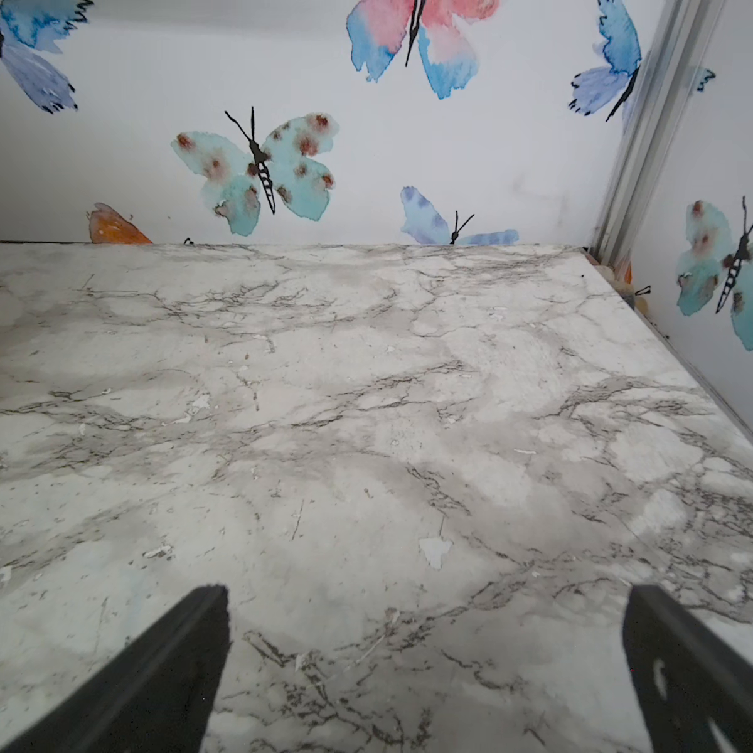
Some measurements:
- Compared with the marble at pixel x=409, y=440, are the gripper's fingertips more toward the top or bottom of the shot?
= bottom
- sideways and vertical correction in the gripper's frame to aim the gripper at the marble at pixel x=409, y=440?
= left: 0.2 inches / down: 2.2 inches
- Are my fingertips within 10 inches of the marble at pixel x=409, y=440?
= yes
